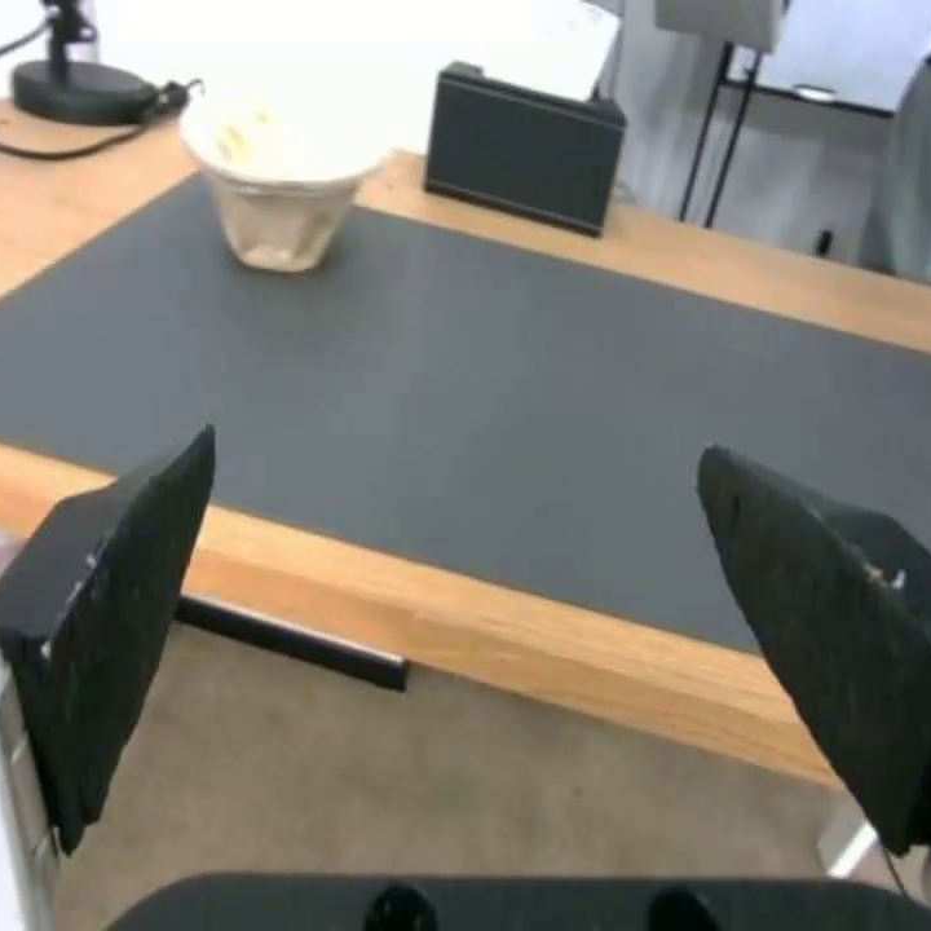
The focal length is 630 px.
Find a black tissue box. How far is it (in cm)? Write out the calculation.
Location: (517, 150)
Endpoints: (432, 125), (615, 171)
Apparent size = √((615 − 432)² + (171 − 125)²) = 189 px
Actual size ≈ 19.0 cm
Depth = focal length × actual size ÷ apparent size = 630 × 19.0 ÷ 189 = 63.3 cm
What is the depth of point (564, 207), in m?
0.660
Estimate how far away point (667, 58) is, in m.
2.540
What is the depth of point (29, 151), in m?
0.512
